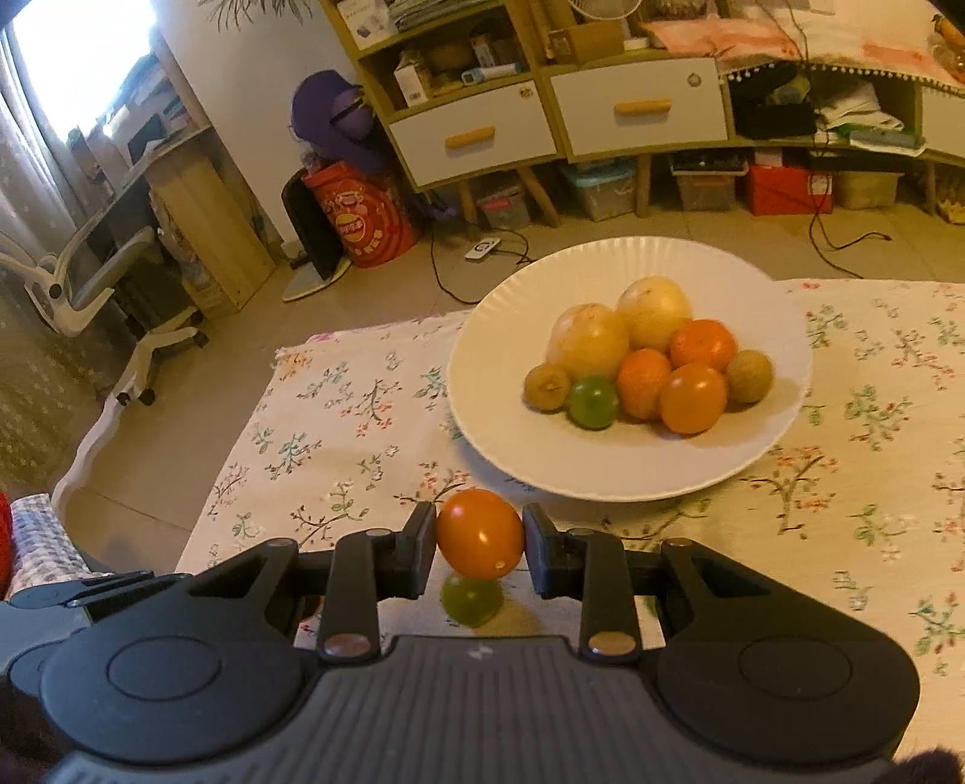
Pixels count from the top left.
Q: Which horizontal direction does the green fruit at (591, 404) take toward the floral cloth at (852, 512) in this image, right or left?
A: Right
Q: Is the green fruit at (591, 404) less than 6 cm wide from edge to edge?
A: Yes
Q: Given the floral cloth at (852, 512), is the white ribbed plate at (628, 461) left or right of it in the image?
A: Left
